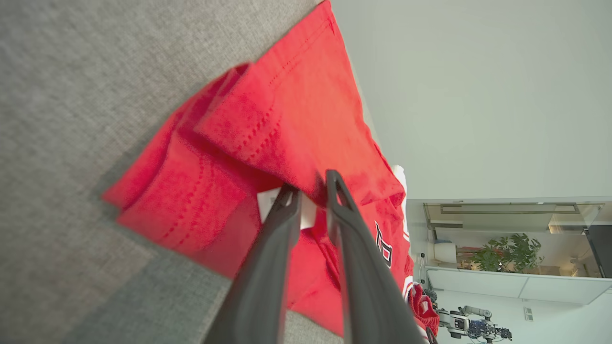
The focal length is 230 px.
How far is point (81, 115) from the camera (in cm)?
6.0
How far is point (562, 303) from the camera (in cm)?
243.6
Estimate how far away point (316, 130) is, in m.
0.163
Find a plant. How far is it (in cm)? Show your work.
Pixel: (504, 252)
Opposite edges: (473, 261), (538, 249)
Span in the image = √((538 − 473)² + (261 − 249)²) = 66 px
True span ≈ 93.3 cm
Depth = focal length × true span ÷ span in the image = 230 × 93.3 ÷ 66 = 325.1 cm
